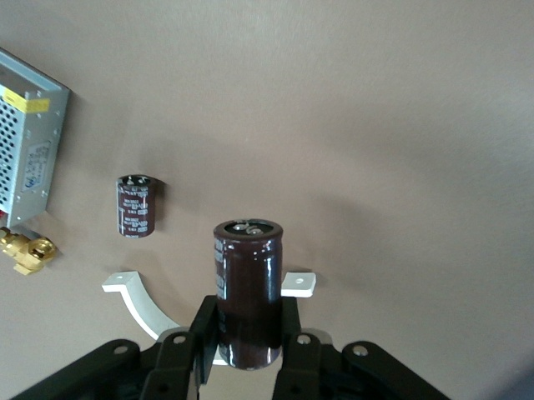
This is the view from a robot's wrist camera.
From one end to the other, the electrolytic capacitor @ (248, 288) is roughly 6.6 centimeters.
The z-distance from the camera to the white curved bracket @ (137, 303) is 30.8 centimeters.
The electrolytic capacitor @ (248, 288) has a width of 2.8 centimeters.
The electrolytic capacitor @ (248, 288) lies at roughly 13.4 centimeters from the camera.
